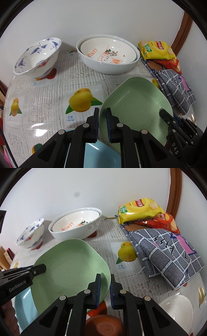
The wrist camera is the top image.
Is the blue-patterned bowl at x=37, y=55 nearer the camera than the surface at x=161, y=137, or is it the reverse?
the surface at x=161, y=137
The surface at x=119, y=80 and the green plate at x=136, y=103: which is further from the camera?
The surface at x=119, y=80 lies farther out.
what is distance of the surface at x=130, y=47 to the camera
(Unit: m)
Roughly 0.244 m from the viewpoint.
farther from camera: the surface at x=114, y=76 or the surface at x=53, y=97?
I'd go with the surface at x=114, y=76.
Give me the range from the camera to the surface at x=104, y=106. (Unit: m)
Estimated at 0.116 m.
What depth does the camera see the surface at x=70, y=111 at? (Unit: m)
Estimated at 0.162 m.
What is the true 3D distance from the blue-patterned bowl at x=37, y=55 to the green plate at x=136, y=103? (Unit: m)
Roughly 0.359 m.
